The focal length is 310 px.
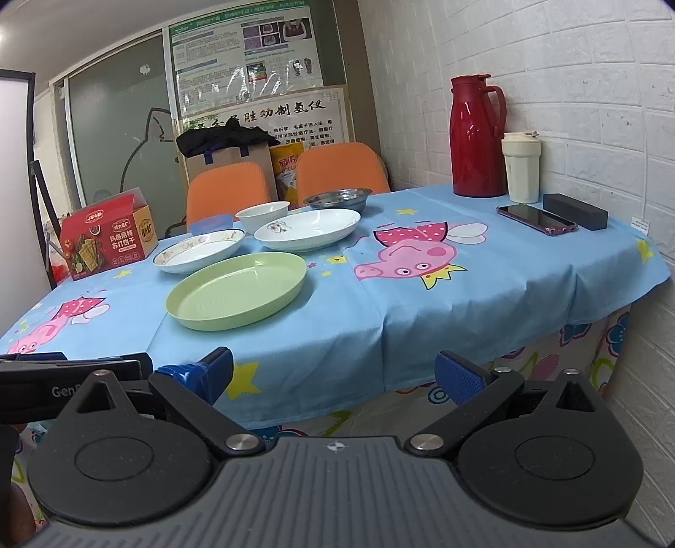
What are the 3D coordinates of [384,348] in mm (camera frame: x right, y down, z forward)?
(43, 68, 280)

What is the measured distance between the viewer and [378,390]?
29.0cm

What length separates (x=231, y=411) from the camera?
0.899 ft

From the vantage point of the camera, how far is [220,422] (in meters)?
0.06

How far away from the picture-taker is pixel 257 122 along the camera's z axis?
150.3 cm

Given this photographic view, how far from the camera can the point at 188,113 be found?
1411 millimetres

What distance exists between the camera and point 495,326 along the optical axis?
292 millimetres

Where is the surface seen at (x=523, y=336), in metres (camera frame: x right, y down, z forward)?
(0.210, 0.071, 0.307)

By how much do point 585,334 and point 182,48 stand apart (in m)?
2.00

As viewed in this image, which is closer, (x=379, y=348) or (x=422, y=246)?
(x=379, y=348)

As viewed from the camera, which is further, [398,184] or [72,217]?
[398,184]

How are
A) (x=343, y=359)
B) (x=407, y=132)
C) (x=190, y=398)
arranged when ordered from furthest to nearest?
(x=407, y=132)
(x=343, y=359)
(x=190, y=398)

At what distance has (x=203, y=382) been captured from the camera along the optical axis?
3.82 inches

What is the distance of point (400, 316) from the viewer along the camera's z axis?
11.13 inches

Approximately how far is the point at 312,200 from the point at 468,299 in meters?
0.48

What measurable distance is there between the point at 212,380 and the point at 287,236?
47.6 cm

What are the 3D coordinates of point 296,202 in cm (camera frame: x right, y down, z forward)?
(-20.2, -35.0, 152.1)

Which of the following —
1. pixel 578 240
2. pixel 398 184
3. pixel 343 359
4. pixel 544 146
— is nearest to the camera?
pixel 343 359

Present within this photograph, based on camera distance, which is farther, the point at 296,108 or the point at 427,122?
the point at 296,108

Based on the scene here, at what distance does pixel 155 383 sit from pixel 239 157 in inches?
59.10

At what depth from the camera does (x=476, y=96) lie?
1.941 ft

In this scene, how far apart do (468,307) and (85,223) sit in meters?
0.78

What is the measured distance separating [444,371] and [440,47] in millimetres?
1037
